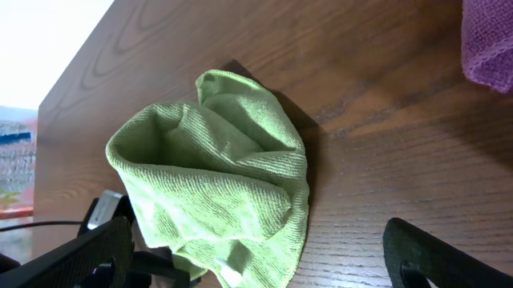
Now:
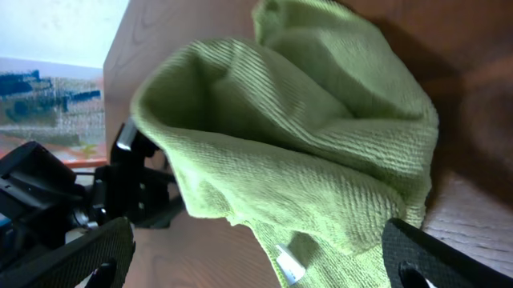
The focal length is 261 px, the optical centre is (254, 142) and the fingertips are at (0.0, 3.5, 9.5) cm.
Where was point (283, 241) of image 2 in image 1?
[223, 257]
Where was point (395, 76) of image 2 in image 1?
[284, 125]
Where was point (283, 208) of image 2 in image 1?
[218, 216]
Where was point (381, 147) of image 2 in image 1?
[274, 167]
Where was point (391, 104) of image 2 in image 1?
[281, 142]
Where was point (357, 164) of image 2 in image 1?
[262, 177]
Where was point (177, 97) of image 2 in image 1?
[137, 140]
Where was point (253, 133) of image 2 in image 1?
[196, 164]
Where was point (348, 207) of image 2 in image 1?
[256, 201]
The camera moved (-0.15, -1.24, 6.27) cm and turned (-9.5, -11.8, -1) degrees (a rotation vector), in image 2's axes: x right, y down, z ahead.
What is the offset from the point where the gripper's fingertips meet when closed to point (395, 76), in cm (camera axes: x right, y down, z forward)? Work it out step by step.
Same point in image 1: (284, 125)
Lens distortion: small
Corrected for the turn = (284, 125) rotated by (9.5, 11.8, 1) degrees = (343, 80)
Disparity in x = 343 - 395 = -52 px
Pixels from centre = 343 - 254 = 89 px
Depth = (focal length * move right - pixels from centre * move ahead) / disparity = (261 * (-0.15) - 89 * 6.27) / (-52) = (-39.15 - 558.03) / (-52) = -597.18 / (-52) = 11.5 cm
Right of the camera = (x - centre x) * depth / focal length = (395 - 254) * 11.5 / 261 = 6.2 cm
Down from the camera = (y - centre y) * depth / focal length = (76 - 142) * 11.5 / 261 = -2.9 cm
From the fingertips = (right, down, depth) - fingertips = (6.2, -2.9, 11.5) - (0.0, 3.5, 9.5) = (6.2, -6.4, 2.0) cm
If I closed now, would that point be between the fingertips? no
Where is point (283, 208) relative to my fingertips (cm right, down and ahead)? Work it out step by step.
Same point in image 1: (218, 216)
Lens distortion: small
Corrected for the turn = (218, 216) rotated by (9.5, 11.8, 1) degrees = (272, 170)
Disparity in y = 170 - 208 = -38 px
Pixels from centre = 170 - 142 = 28 px
Depth = (focal length * move down - pixels from centre * move ahead) / disparity = (261 * (-1.24) - 28 * 6.27) / (-38) = (-323.64 - 175.56) / (-38) = -499.2 / (-38) = 13.1 cm
Right of the camera = (x - centre x) * depth / focal length = (283 - 254) * 13.1 / 261 = 1.5 cm
Down from the camera = (y - centre y) * depth / focal length = (208 - 142) * 13.1 / 261 = 3.3 cm
From the fingertips = (right, down, depth) - fingertips = (1.5, 3.3, 13.1) - (0.0, 3.5, 9.5) = (1.5, -0.2, 3.6) cm
If I closed now, would that point be between the fingertips? no
